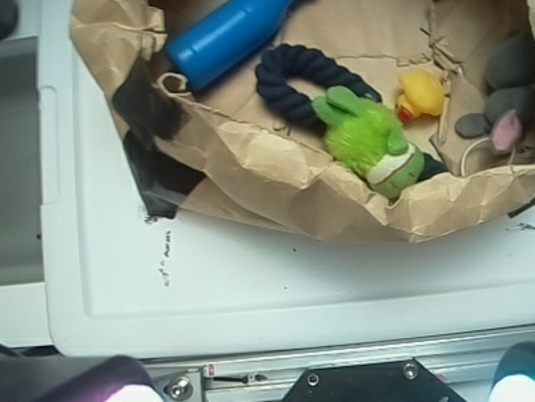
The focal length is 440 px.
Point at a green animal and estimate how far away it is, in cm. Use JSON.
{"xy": [365, 137], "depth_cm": 25.3}
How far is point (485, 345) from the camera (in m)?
0.283
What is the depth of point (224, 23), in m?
0.280
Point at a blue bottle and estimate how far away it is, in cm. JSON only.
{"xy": [234, 31], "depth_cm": 28.2}
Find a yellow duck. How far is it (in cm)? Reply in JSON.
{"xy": [421, 97], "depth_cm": 27.9}
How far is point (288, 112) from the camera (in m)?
0.280
